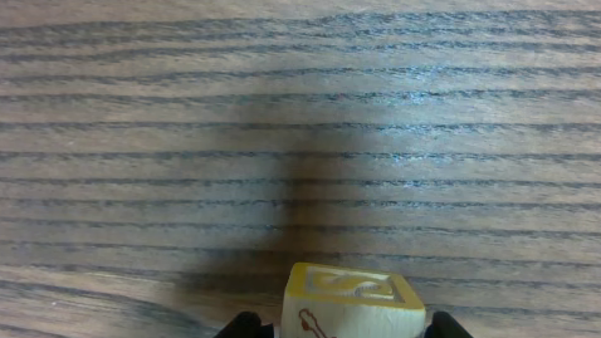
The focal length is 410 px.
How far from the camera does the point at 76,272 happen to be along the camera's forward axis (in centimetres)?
11.7

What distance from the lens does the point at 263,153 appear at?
11.3cm

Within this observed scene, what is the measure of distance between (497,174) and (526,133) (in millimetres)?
14

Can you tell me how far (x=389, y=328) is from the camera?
8.1cm

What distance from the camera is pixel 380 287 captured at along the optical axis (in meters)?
0.096

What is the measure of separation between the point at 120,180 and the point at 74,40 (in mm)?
39

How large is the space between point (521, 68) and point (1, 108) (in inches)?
5.57

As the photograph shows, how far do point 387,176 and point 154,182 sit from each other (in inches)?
2.52

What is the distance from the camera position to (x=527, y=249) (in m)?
0.108

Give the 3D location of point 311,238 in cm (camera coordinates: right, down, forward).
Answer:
(0.3, 1.9, 11.2)

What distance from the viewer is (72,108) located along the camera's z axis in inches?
4.58

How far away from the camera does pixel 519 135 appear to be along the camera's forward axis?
0.108m

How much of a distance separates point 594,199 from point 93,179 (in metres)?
0.139

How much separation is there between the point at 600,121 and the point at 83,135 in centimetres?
14.2

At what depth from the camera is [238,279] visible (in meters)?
0.114

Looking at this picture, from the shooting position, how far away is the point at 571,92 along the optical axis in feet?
0.351

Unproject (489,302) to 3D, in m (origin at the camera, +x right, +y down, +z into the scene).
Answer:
(0.053, 0.037, 0.109)

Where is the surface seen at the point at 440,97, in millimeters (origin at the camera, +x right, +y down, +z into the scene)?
(38, -20, 110)
